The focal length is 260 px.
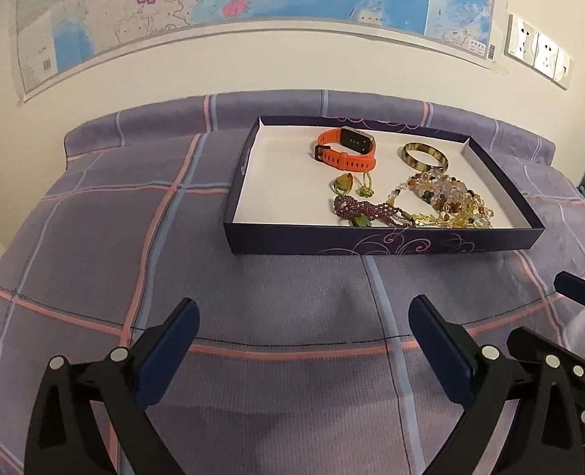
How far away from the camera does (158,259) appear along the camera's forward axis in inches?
7.11

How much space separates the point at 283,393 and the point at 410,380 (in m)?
0.074

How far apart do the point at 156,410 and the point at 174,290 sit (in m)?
0.084

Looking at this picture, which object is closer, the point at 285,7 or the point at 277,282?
the point at 277,282

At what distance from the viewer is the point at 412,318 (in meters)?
0.104

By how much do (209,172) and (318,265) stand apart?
0.157 m

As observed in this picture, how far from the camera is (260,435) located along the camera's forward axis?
106 millimetres

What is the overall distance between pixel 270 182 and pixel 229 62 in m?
0.220

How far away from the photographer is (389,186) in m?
0.244

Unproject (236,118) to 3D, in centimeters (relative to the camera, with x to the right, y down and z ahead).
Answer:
(-8.4, -17.2, 34.3)

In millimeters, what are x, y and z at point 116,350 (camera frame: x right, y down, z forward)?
(-58, 38, 65)

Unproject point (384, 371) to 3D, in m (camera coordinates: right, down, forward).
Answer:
(0.053, 0.079, 0.130)

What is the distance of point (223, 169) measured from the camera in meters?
0.264

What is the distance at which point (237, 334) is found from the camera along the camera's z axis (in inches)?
5.80

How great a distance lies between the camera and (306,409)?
117 mm

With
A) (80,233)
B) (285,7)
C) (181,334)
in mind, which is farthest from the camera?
(285,7)

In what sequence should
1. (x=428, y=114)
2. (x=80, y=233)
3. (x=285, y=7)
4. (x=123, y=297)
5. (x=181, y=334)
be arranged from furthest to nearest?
(x=428, y=114) > (x=285, y=7) > (x=80, y=233) > (x=123, y=297) > (x=181, y=334)

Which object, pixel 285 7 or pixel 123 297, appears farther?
pixel 285 7

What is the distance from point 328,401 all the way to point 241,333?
0.066m

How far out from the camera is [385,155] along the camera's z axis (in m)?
0.284

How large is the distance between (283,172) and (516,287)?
0.252 m

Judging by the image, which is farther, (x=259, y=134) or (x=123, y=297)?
(x=259, y=134)

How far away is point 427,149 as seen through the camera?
29.2 centimetres
